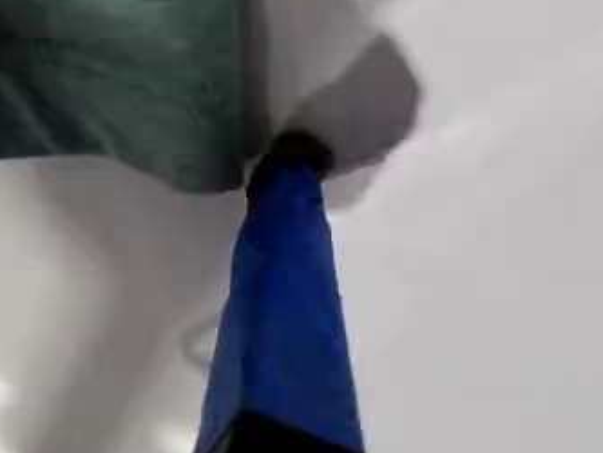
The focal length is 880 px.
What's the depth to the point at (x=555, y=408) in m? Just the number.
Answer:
0.203
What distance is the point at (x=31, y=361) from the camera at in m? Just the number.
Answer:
0.240
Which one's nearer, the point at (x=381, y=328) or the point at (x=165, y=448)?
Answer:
point at (x=381, y=328)
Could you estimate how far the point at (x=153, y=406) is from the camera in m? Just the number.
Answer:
0.241
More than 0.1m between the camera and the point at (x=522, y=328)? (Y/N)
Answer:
Y
